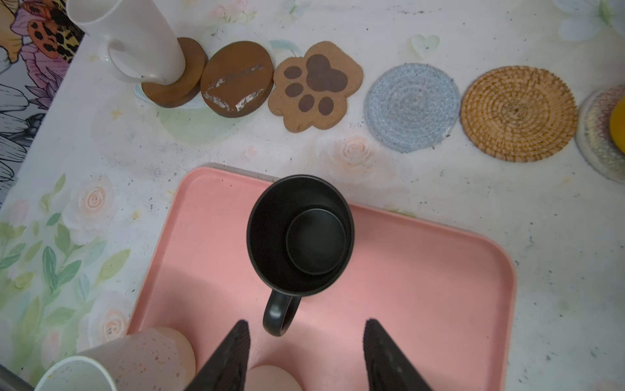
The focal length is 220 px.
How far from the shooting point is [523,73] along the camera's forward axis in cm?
24.5

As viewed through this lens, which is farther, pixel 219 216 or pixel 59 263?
pixel 59 263

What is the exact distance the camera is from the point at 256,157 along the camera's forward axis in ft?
0.951

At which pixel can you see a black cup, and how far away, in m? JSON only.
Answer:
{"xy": [299, 233], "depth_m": 0.253}

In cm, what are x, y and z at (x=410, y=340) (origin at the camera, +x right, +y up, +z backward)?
(10.2, -12.2, -21.5)

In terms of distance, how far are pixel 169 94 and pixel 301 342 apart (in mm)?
365

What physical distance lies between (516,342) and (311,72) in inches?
13.92

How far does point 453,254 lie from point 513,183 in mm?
96

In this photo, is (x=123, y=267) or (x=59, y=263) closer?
(x=123, y=267)

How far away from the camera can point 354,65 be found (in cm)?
28.4

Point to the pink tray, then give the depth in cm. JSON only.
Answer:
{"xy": [422, 270], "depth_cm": 22.5}

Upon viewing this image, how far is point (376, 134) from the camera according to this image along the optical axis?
0.257 metres

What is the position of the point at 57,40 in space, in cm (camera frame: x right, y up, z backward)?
(-48.4, 30.6, -42.8)

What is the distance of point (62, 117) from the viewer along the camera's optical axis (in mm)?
374

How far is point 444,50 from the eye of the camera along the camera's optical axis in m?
0.272

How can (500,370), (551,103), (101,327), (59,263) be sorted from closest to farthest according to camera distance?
(500,370) < (551,103) < (101,327) < (59,263)

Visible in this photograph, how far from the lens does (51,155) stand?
36.1 centimetres

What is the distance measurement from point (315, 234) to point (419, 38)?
10.61 inches

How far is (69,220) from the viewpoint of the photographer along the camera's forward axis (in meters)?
0.328
